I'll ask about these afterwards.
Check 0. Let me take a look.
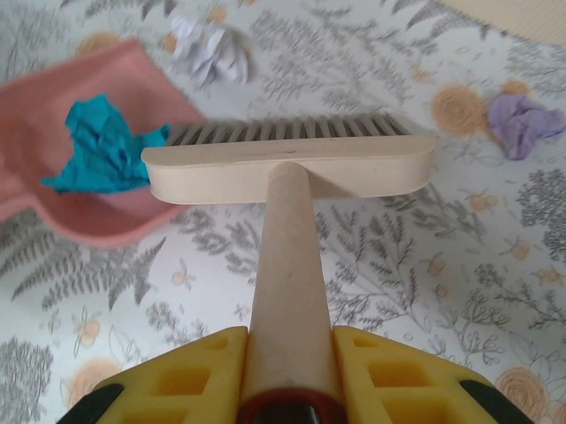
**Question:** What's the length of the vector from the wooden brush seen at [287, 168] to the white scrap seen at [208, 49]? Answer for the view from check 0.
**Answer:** 0.173 metres

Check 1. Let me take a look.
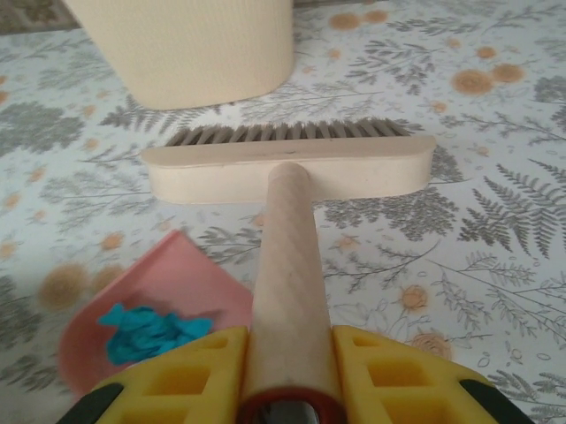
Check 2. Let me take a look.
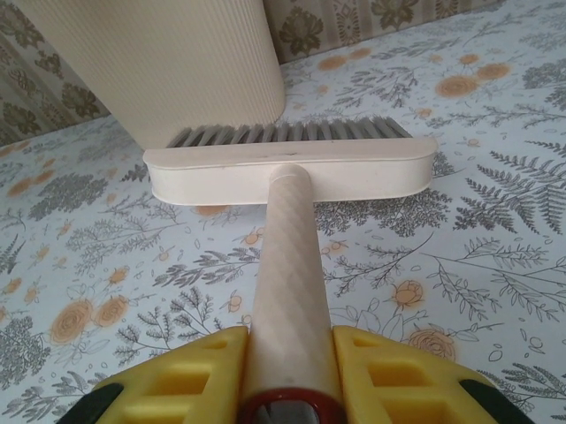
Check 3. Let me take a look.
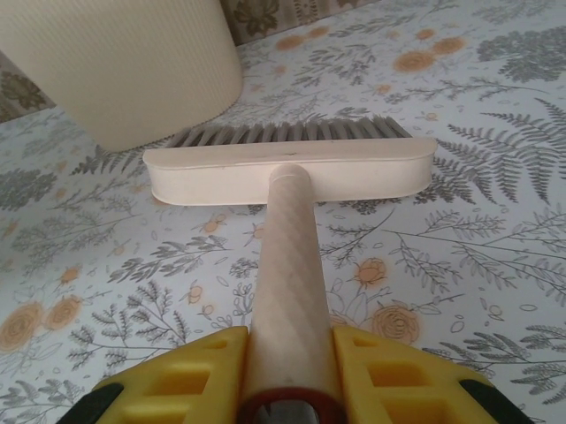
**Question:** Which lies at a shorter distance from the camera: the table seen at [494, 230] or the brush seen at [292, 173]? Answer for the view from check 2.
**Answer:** the brush

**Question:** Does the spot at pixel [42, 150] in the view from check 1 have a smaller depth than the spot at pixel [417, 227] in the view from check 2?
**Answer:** no

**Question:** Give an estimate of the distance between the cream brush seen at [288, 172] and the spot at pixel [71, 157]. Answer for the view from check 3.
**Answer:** 0.394 metres

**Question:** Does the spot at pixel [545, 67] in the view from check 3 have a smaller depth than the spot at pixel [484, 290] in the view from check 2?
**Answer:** no

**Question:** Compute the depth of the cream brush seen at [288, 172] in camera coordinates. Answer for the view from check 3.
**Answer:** 0.160 metres

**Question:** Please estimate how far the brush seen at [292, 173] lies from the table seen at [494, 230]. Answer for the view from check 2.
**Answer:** 0.173 metres

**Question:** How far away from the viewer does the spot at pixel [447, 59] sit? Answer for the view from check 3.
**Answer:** 0.349 metres

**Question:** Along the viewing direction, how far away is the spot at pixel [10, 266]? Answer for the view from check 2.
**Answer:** 0.394 metres

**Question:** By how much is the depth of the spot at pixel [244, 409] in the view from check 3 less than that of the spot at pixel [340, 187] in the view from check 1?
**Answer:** 0.103 metres

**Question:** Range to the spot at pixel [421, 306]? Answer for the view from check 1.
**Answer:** 0.256 metres

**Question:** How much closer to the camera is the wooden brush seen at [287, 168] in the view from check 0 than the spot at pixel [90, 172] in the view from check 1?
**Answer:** 0.193 metres

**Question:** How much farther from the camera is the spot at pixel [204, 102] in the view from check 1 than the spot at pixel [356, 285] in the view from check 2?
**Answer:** 0.132 metres

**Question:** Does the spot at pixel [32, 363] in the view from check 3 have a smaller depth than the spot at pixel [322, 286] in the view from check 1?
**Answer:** no

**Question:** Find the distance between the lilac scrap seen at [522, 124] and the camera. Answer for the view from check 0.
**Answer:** 0.260 metres

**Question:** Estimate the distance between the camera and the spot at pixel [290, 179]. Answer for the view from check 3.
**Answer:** 0.154 metres

